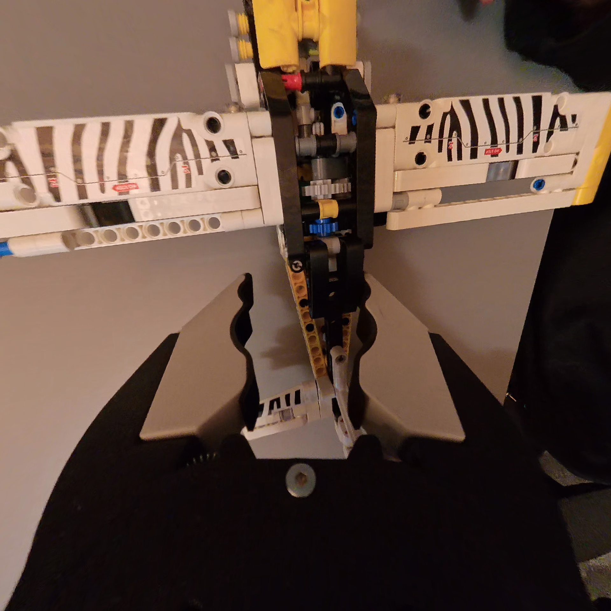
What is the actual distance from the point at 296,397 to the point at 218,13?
0.854 ft

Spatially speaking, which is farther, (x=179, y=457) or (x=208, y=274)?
(x=208, y=274)

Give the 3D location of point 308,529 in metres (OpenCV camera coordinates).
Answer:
(0.001, 0.038, 0.044)

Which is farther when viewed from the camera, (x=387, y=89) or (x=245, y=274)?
(x=387, y=89)

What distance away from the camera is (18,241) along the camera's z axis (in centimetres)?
9.5

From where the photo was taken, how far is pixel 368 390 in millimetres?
72

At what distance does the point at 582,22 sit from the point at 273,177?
278 millimetres

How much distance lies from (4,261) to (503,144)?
0.285 m

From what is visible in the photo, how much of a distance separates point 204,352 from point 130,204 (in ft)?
0.208

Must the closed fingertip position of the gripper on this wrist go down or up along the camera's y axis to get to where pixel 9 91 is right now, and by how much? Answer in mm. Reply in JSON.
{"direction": "up", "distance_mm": 115}

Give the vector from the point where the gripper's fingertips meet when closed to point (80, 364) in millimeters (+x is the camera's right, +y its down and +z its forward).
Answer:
(-154, 55, 23)

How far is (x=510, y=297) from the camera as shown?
0.235m

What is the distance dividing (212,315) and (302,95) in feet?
0.320

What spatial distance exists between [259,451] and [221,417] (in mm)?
165

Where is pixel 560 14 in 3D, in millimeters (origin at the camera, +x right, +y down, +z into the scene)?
(189, -215, 190)

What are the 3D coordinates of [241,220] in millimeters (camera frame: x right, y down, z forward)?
(-26, -35, 105)

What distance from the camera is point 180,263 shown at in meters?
0.182

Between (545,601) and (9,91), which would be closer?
(545,601)

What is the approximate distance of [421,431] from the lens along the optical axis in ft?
0.206

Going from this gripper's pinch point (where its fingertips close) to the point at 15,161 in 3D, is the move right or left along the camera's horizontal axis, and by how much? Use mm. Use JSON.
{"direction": "left", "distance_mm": 98}

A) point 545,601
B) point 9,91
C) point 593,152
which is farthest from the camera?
point 9,91

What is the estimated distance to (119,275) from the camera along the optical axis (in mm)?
175

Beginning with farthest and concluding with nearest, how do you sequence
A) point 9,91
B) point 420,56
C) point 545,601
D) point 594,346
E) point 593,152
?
point 594,346 → point 420,56 → point 9,91 → point 593,152 → point 545,601

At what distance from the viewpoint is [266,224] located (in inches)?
4.20

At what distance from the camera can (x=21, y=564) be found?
0.180 metres

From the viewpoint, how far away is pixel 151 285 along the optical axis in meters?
0.180

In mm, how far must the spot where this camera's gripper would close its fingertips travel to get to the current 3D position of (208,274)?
78
